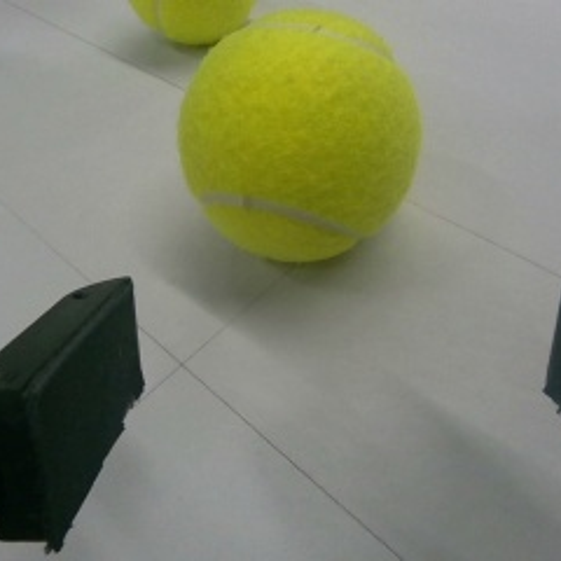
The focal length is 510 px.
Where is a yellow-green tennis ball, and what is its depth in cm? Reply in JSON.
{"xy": [302, 115], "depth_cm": 11.1}
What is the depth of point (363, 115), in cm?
11.3
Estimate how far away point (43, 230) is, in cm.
17.6
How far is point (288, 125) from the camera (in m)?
0.112
